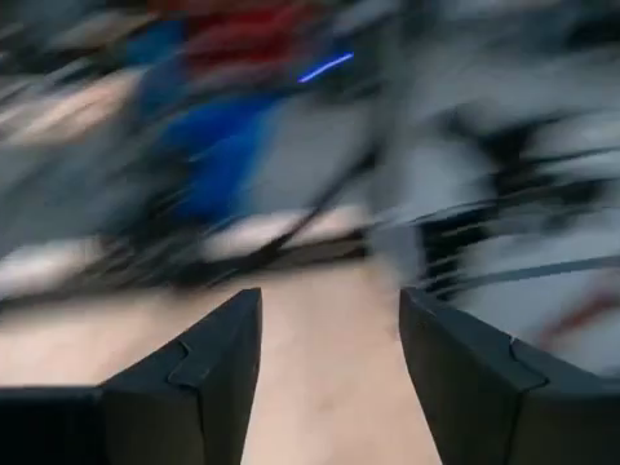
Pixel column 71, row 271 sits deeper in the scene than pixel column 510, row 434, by 71.5 cm.
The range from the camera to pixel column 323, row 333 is 63.3 cm.
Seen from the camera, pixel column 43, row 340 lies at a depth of 64.6 cm.
